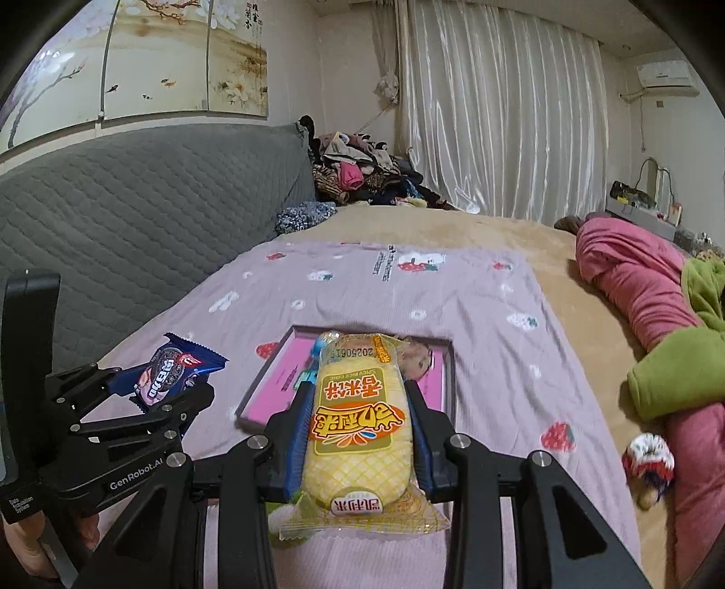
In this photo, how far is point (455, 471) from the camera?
67 millimetres

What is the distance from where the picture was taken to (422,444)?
7.9 centimetres

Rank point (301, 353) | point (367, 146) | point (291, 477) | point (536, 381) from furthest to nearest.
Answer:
point (367, 146) > point (301, 353) > point (536, 381) > point (291, 477)

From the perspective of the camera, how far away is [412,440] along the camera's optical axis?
88 mm

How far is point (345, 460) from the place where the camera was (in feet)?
0.270

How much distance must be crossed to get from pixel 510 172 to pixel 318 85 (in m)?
2.000

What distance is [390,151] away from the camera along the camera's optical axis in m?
2.274

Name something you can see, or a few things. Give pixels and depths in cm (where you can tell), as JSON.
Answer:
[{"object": "tray", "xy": [277, 385], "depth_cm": 44.2}, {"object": "grey quilted headboard", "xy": [136, 218], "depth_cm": 57.8}, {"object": "small striped ball", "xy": [648, 462]}, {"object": "yellow rice-cake packet", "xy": [358, 453], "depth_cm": 8.4}]

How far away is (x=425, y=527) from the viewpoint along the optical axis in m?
0.079

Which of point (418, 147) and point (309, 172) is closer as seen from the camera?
point (309, 172)

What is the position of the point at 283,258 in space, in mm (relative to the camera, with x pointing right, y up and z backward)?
(-249, 193, -876)

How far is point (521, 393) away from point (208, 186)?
1.135 m

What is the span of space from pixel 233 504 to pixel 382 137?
279.5 centimetres

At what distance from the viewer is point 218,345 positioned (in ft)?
1.725

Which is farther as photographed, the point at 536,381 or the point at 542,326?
the point at 542,326

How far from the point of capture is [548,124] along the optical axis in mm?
1663

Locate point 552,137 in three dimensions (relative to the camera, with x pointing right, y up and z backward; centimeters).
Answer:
(180.9, 169.0, -172.3)

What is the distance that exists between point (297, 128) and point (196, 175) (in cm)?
107.4
